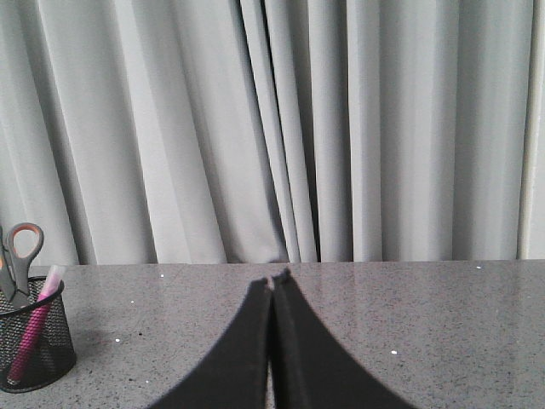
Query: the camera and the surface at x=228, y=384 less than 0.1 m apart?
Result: yes
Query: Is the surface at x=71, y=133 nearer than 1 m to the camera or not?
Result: yes
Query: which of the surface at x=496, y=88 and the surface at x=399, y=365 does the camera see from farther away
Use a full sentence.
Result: Measured from the camera, the farther of the surface at x=496, y=88 and the surface at x=399, y=365 is the surface at x=496, y=88.
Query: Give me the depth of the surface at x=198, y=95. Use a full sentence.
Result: Looking through the camera, the surface at x=198, y=95 is about 0.729 m away.
